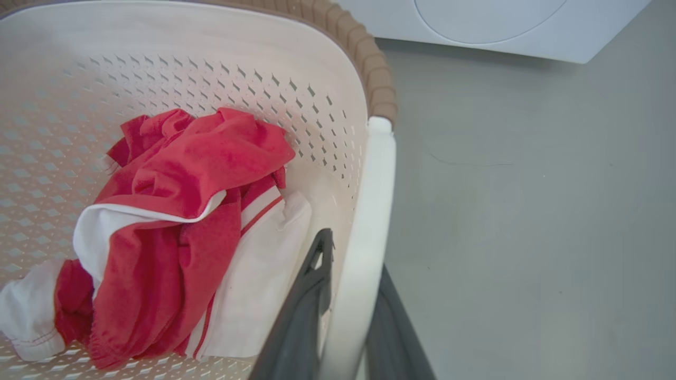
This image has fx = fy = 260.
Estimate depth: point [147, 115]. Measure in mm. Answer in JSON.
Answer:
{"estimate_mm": 213}
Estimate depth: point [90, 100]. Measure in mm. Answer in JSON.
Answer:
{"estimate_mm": 194}
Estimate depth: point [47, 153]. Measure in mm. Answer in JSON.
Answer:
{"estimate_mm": 193}
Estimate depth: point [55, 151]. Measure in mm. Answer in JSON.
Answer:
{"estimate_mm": 195}
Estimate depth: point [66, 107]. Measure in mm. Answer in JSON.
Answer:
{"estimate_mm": 189}
